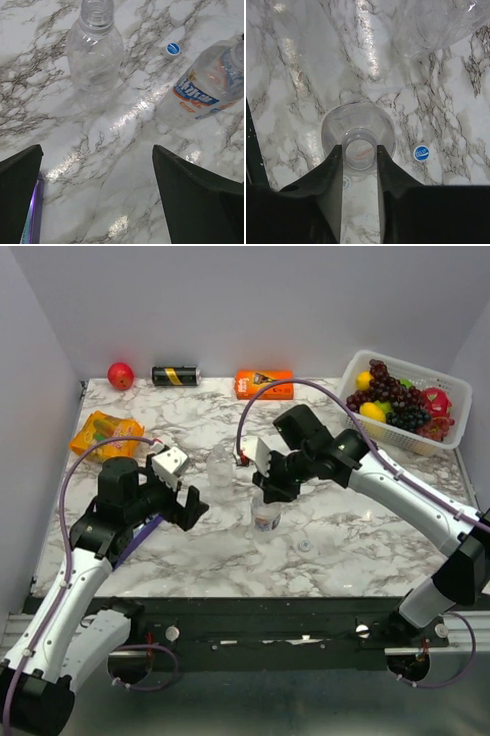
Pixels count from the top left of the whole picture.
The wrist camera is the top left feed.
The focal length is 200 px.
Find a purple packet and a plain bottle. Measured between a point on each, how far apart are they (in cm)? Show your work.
Purple packet: pixel (34, 213), depth ≈ 28.1 cm
Plain bottle: pixel (94, 48), depth ≈ 19.1 cm
Gap in the image plane ≈ 21.9 cm
Depth gap = 28.1 - 19.1 = 9.0 cm
Distance = √(gap in the image plane² + depth gap²) = √(21.9² + 9.0²) = 23.7 cm
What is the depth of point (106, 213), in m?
0.32
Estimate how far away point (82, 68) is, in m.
0.21
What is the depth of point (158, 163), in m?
0.14
